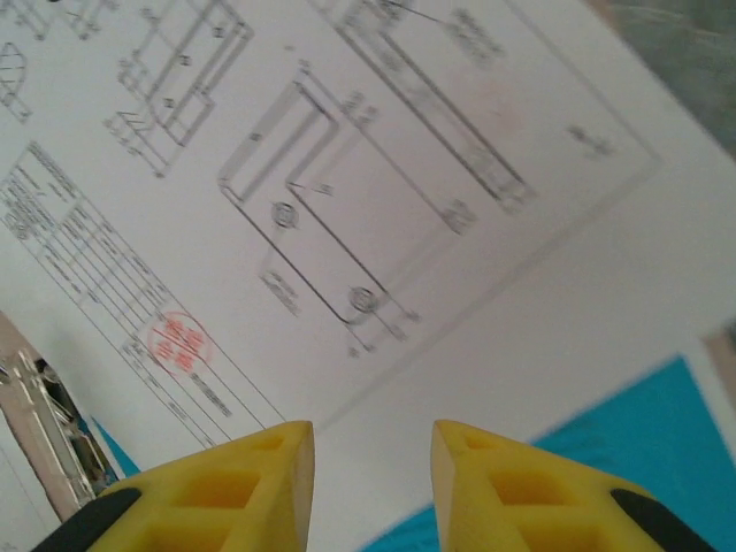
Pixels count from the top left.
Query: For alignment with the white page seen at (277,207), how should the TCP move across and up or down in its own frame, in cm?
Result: The gripper should go 3.1 cm left and 2.9 cm up.
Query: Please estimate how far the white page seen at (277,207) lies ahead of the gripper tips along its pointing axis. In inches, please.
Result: 2.7 in forward.
